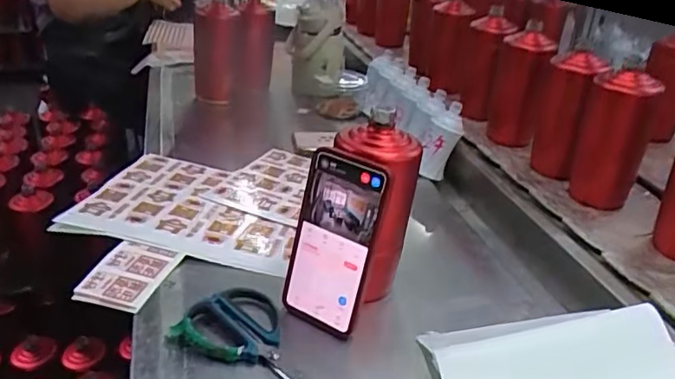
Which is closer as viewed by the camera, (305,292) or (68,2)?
(305,292)

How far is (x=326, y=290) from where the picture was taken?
52.2 cm

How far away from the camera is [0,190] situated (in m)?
1.159

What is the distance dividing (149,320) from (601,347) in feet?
1.335

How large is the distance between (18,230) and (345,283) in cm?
91.9

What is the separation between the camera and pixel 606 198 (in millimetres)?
770

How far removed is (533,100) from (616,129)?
0.193 metres

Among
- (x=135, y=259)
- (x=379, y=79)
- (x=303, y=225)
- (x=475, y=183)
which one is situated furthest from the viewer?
(x=379, y=79)

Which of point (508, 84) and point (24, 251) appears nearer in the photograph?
point (508, 84)

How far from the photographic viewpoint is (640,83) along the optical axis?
0.726 metres

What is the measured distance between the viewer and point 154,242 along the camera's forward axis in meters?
0.614

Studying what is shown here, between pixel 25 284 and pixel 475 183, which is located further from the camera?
pixel 25 284

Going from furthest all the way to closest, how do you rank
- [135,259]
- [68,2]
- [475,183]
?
[68,2]
[475,183]
[135,259]

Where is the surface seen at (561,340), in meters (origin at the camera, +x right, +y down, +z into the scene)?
(0.198, 0.134, 0.488)

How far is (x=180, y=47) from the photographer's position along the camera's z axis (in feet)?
3.923

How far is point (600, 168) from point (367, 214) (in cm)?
44.2

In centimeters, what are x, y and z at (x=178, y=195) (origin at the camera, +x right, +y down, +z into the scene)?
(-20.3, 0.8, 71.0)

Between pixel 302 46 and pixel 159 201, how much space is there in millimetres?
687

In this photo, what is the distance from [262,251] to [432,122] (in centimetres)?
40.8

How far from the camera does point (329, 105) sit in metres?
1.133

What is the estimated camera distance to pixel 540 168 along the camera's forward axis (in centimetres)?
86.8

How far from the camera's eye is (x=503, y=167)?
86.0 cm

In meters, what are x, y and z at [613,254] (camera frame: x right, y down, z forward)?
(0.330, 0.078, 0.661)
